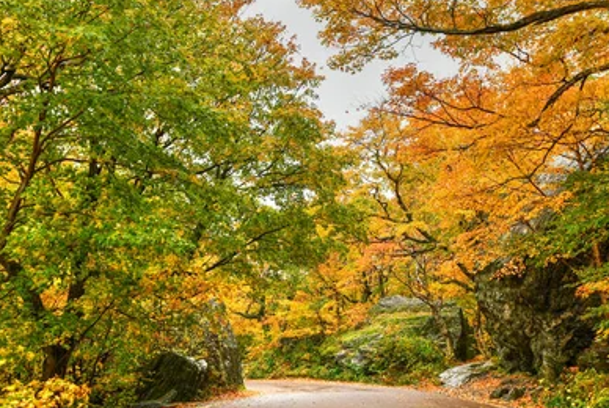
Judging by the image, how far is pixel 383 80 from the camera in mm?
9839

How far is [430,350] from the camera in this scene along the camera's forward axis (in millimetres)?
22792

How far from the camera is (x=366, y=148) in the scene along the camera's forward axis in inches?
801

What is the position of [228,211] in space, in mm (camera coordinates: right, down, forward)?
(-1480, 136, 10627)

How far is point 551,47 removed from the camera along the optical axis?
8.27m

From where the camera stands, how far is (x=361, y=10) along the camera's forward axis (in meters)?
8.03

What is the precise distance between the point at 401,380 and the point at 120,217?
1757 cm

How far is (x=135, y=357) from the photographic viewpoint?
43.8 ft

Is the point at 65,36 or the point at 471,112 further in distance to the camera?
the point at 471,112

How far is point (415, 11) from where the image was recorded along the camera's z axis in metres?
7.93

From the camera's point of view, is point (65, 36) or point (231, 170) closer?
point (65, 36)

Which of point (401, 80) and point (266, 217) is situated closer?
point (401, 80)

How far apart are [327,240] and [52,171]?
273 inches

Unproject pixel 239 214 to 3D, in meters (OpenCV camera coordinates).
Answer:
(-1.43, 0.22, 11.99)

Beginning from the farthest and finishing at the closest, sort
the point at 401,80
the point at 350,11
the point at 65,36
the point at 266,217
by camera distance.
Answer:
the point at 266,217, the point at 401,80, the point at 350,11, the point at 65,36

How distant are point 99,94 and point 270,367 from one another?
2617cm

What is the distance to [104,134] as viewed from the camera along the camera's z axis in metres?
8.20

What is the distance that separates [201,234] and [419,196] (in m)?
11.1

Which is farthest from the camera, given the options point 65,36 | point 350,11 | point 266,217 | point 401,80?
point 266,217

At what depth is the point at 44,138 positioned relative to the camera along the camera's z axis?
7.94m

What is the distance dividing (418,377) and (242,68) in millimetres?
15515

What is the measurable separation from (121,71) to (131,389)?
28.7 feet

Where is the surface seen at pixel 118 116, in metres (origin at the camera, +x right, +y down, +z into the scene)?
(-2.73, -1.30, 8.10)
